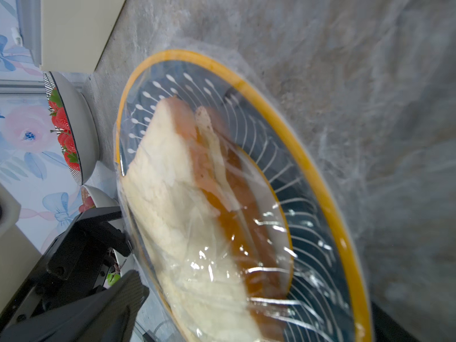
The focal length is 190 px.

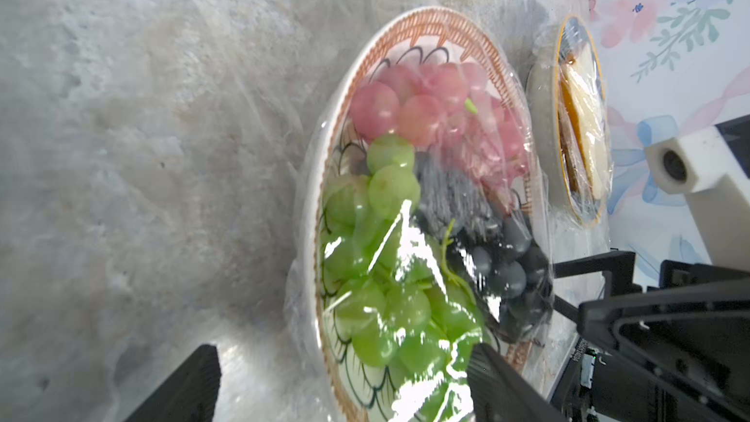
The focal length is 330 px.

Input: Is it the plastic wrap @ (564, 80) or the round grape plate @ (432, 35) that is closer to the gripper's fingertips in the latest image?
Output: the round grape plate
